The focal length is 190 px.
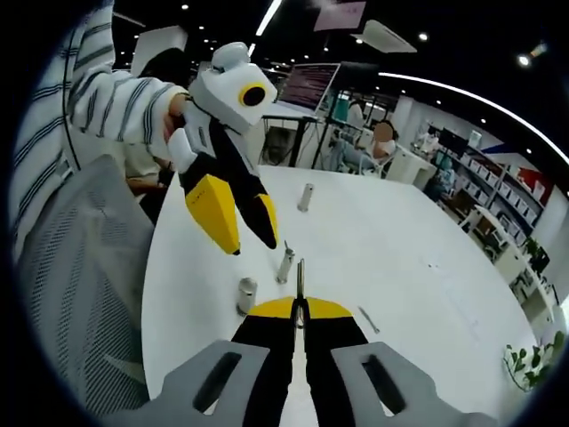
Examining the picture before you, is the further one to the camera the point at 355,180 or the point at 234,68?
the point at 355,180

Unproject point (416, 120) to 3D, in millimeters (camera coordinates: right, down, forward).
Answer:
(3618, -2818, 4187)

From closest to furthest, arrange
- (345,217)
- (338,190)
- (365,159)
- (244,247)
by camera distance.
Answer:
(244,247)
(345,217)
(338,190)
(365,159)

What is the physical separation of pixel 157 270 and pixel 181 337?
0.353ft

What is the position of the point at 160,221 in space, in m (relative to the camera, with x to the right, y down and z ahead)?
(-0.251, 0.010, 0.287)

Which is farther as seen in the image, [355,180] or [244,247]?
[355,180]

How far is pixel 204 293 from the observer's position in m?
0.21

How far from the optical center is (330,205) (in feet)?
1.59

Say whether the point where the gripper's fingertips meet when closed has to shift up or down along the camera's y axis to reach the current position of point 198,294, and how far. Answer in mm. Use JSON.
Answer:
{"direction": "down", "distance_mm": 42}

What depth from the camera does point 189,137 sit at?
0.366 ft

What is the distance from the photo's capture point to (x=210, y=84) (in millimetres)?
119

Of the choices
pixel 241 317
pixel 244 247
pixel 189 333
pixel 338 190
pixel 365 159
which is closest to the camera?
pixel 189 333

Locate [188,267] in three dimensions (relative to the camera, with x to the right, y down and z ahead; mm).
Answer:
(-155, 76, 237)

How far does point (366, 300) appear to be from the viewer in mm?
268

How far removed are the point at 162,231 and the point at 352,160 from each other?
80.93 inches

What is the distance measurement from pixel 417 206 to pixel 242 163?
76.9 cm

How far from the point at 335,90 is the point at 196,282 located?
202.3cm

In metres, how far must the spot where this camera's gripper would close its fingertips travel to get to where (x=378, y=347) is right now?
0.08

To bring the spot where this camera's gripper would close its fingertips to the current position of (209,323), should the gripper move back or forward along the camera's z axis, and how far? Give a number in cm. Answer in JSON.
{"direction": "forward", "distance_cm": 5.8}

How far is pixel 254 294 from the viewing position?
183mm

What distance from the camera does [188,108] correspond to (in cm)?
12.0

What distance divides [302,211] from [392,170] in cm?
321.1

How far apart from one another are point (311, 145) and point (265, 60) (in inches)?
168.51

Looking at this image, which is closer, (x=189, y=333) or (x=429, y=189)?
(x=189, y=333)

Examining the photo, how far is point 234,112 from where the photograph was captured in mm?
152

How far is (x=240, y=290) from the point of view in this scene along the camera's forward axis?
174 mm

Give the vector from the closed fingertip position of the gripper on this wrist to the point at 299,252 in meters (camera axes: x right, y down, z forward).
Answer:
(0.004, 0.002, 0.198)
